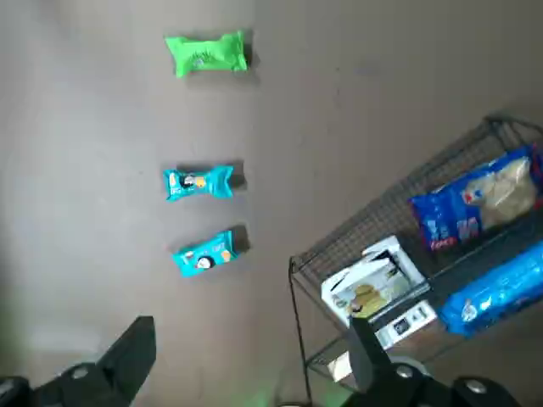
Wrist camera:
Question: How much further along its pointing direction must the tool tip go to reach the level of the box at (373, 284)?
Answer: 14.6 inches.

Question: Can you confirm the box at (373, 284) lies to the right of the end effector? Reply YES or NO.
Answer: YES.

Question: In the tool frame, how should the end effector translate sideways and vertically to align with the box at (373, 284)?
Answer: 6.8 inches right / 4.7 inches down.

